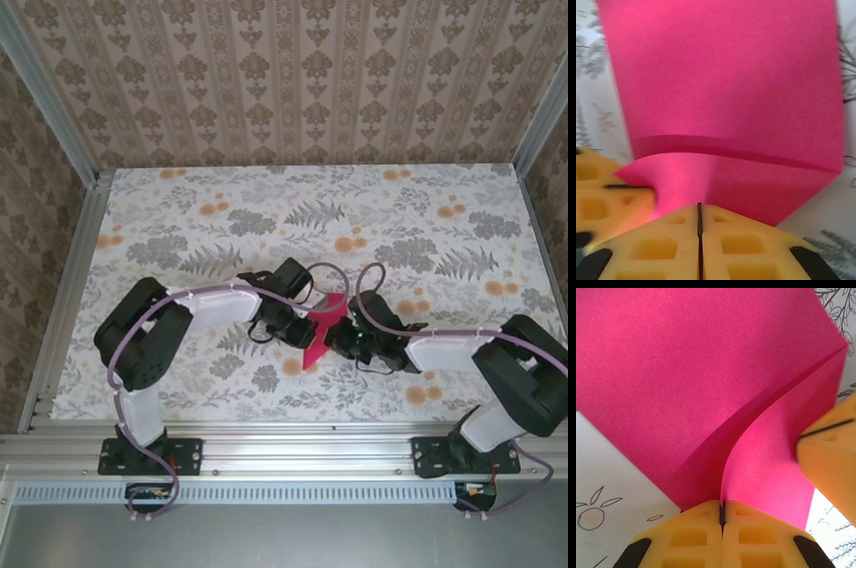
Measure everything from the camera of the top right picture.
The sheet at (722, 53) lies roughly 6 centimeters from the fingertips.
